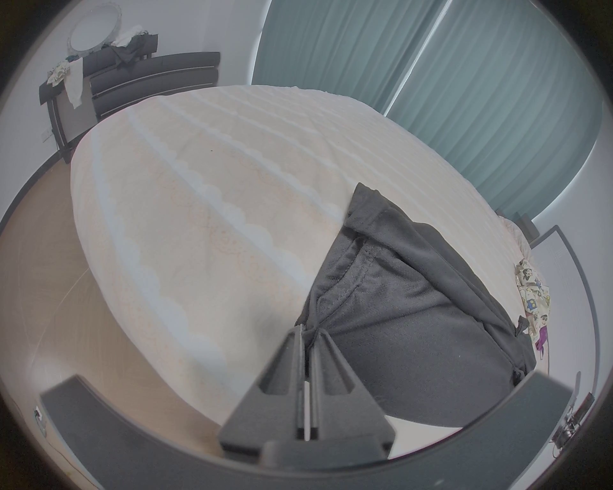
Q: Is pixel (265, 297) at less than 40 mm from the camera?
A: No
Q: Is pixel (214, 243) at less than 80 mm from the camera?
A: No
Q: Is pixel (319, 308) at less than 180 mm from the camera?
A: Yes
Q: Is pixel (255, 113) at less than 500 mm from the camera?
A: Yes
